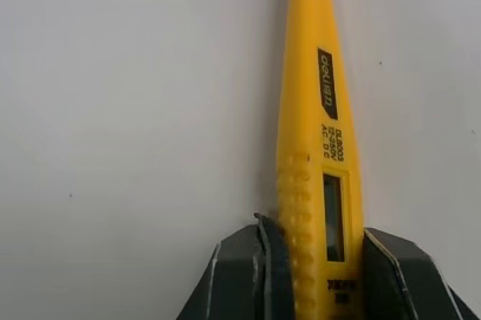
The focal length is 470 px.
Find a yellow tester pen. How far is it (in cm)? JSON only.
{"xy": [313, 95], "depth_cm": 9.8}
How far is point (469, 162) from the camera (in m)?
0.098
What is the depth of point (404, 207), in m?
0.094
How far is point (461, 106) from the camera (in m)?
0.101
